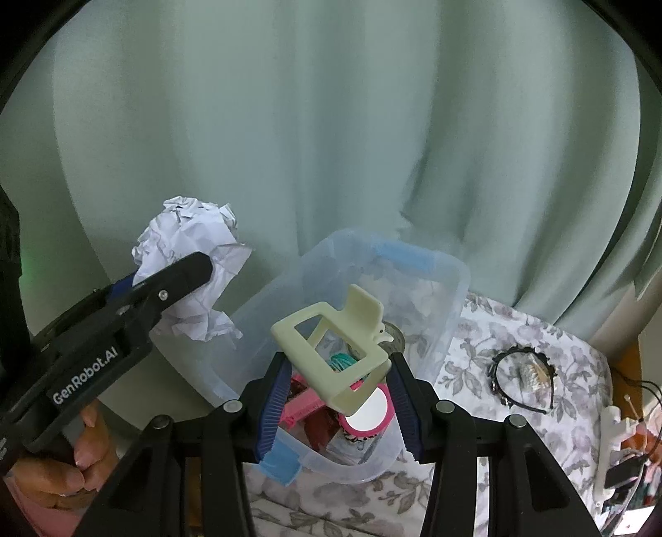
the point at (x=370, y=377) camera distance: 115 millimetres.
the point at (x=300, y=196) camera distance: 403 millimetres.
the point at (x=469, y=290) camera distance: 477 millimetres.
